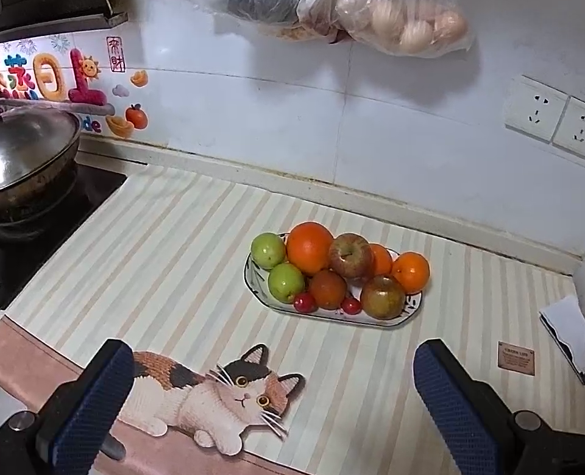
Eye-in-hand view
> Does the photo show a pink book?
No
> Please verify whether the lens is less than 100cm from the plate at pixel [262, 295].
Yes
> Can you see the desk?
Yes
